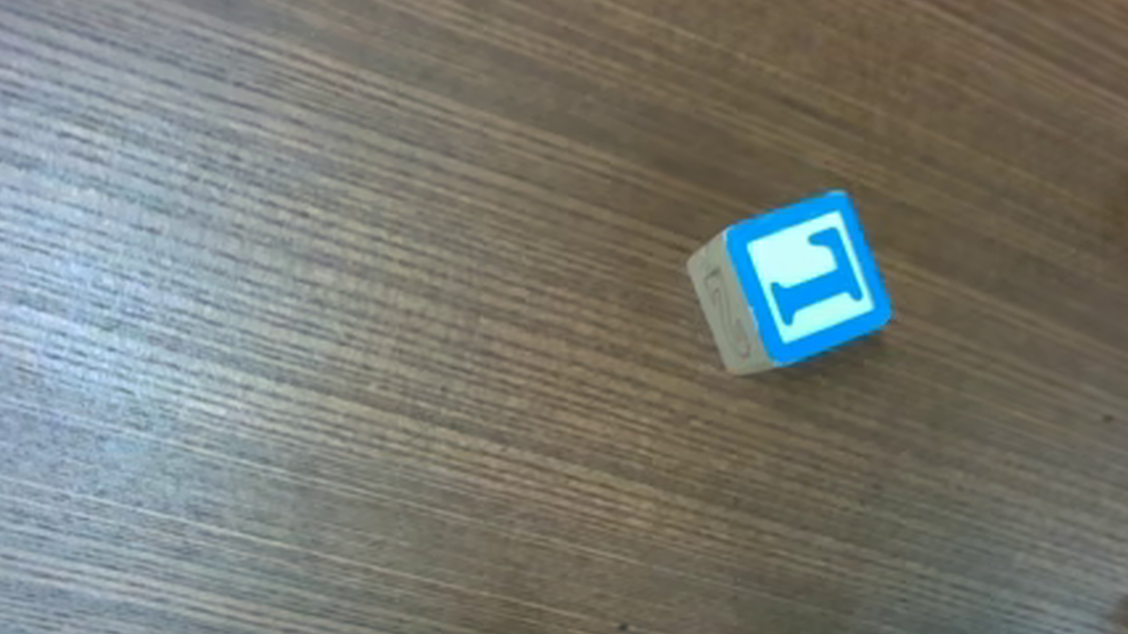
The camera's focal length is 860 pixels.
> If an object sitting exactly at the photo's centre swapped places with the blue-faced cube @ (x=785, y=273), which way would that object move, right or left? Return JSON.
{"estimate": "right"}
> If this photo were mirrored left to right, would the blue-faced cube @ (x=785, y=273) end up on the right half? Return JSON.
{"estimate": "no"}
